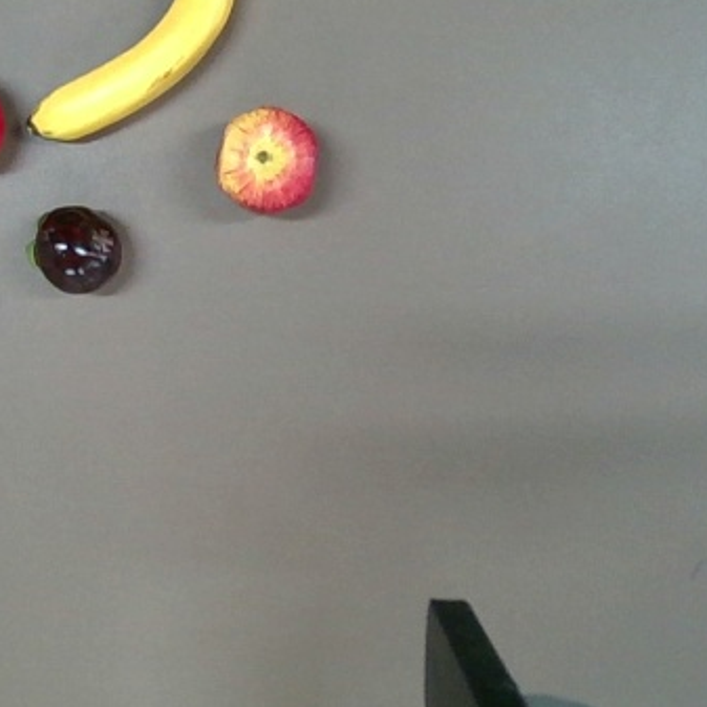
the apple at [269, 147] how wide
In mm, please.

Around 64 millimeters, I'd say.

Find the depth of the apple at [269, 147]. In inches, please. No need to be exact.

Maybe 21 inches.

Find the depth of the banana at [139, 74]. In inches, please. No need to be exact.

Roughly 22 inches.

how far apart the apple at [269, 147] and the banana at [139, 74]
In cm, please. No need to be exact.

Straight line: 10 centimeters.

